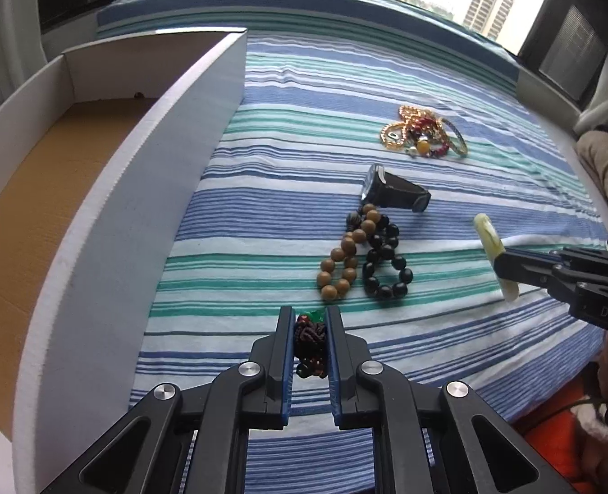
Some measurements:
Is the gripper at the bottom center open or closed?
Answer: Closed on a beaded item
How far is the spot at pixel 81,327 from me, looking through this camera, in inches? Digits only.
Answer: 3.7
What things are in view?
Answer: Bead bracelets, a black watch, a white box, a pale bangle-like item, grippers
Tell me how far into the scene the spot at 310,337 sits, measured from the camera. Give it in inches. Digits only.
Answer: 4.2
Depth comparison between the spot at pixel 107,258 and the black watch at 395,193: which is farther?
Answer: black watch at 395,193
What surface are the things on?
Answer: A striped blue, green and white cloth
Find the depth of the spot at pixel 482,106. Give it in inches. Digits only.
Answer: 18.6
